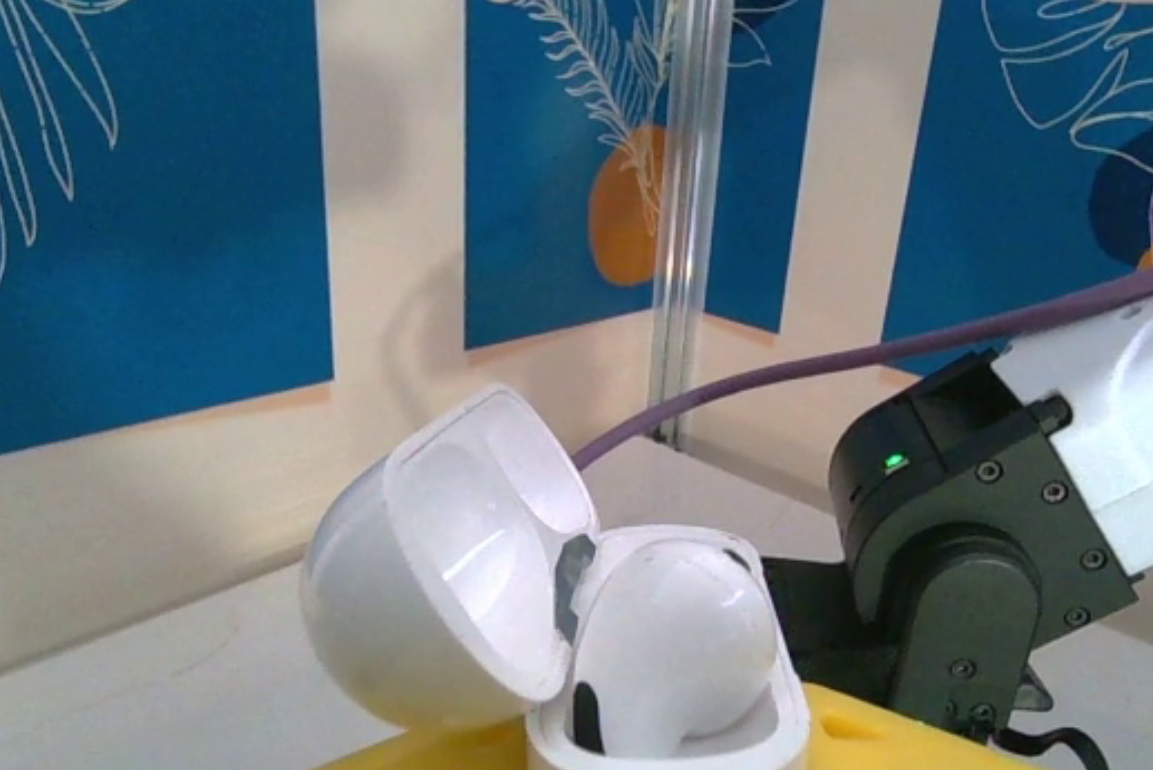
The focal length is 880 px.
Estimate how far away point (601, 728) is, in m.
0.069
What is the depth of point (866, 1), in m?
0.763
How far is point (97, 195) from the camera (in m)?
0.522
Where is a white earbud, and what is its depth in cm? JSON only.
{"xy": [679, 639], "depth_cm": 7.2}
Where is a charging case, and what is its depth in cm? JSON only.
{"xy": [460, 561], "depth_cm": 7.0}
